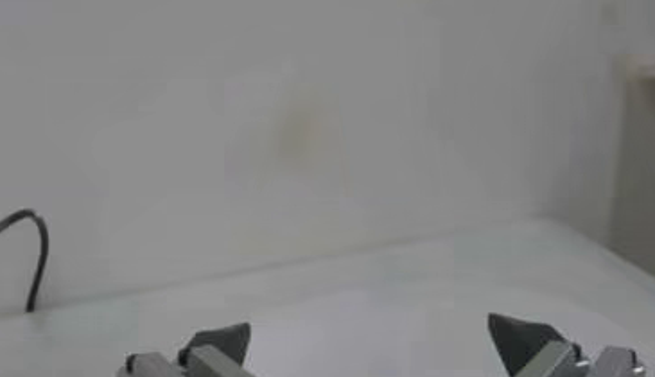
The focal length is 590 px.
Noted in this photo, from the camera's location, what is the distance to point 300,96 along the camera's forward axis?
0.627 metres

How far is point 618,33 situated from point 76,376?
63.9 cm

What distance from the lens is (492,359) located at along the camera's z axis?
15.50 inches

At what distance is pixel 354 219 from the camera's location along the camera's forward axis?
0.657 m

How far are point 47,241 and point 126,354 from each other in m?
0.198

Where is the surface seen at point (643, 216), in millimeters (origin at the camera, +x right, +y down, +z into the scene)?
(376, 33, 689)

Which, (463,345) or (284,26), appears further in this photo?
(284,26)

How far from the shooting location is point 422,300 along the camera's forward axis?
19.25 inches

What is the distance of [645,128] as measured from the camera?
2.196 ft

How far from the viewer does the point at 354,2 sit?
61.3 cm

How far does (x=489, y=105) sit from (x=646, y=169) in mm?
210

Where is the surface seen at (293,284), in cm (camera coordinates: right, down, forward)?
(-3.3, 9.5, 59.0)

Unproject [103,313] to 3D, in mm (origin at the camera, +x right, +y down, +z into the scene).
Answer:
(-227, 126, 603)

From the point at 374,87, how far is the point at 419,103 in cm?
5.2

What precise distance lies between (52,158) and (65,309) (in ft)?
0.526

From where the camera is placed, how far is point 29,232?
2.071 feet

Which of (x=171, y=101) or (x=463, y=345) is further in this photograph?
(x=171, y=101)

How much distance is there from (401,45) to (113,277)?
1.301 ft

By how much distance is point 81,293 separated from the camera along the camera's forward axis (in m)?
0.648

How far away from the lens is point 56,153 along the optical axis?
0.618 meters
